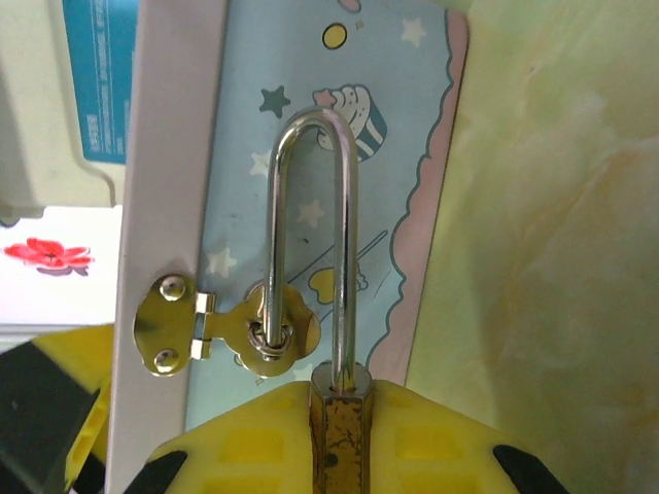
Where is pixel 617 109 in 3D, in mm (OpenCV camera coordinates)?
(47, -23, 65)

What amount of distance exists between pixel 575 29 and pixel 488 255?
4.6 cm

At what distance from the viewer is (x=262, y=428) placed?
2.80 inches

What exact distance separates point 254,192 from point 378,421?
0.198 feet

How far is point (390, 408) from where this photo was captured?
0.253ft

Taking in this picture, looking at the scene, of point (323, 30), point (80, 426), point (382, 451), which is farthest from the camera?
point (80, 426)

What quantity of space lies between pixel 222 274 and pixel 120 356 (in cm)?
3.2

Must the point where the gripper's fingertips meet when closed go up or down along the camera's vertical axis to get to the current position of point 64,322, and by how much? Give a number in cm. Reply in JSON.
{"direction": "down", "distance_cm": 10.4}

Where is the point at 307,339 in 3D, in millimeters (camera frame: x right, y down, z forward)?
(-7, 24, 104)

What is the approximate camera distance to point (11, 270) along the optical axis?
624 mm

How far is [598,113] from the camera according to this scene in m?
0.068

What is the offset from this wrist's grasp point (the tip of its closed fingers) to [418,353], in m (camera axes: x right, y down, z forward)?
(0.022, -0.007, 0.017)

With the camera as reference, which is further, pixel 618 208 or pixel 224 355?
pixel 224 355

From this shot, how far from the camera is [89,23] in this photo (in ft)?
0.598

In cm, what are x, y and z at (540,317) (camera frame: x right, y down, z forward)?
(3.9, 1.3, 7.5)

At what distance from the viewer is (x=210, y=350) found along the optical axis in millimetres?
105

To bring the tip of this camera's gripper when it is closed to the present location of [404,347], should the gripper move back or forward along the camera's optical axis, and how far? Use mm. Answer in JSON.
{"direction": "forward", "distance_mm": 23}

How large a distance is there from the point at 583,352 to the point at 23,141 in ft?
0.881

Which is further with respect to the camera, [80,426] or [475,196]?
[80,426]

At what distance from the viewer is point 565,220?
0.072m

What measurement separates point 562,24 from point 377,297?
0.246ft

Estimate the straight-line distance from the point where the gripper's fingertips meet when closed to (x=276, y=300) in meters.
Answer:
0.029

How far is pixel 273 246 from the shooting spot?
0.099m

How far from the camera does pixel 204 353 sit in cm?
10.3

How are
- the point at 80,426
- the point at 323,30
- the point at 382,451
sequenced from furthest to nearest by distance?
the point at 80,426
the point at 323,30
the point at 382,451

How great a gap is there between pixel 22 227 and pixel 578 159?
0.702 meters

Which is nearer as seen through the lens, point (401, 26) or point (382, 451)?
point (382, 451)
